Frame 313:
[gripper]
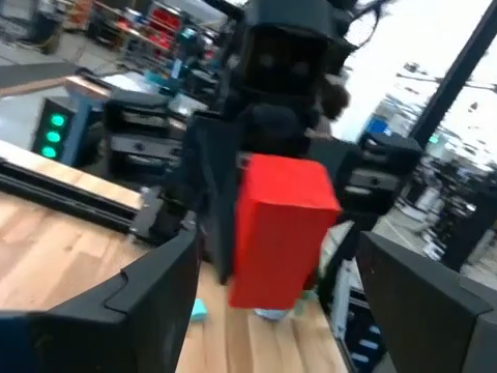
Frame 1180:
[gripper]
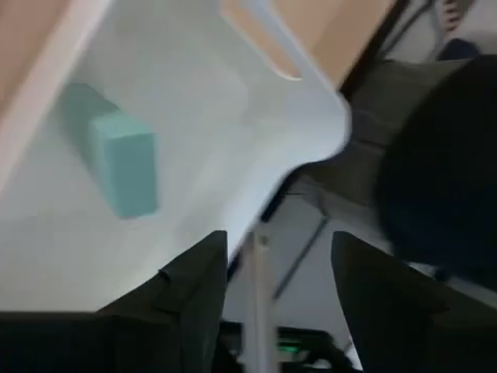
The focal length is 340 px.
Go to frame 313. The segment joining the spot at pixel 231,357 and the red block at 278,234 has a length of 43.1 centimeters.
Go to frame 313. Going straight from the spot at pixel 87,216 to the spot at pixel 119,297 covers 61.8 centimeters.
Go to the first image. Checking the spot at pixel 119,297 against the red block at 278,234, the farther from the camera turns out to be the red block at 278,234.
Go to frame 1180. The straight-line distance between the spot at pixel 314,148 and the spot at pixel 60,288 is 18.1 centimeters.
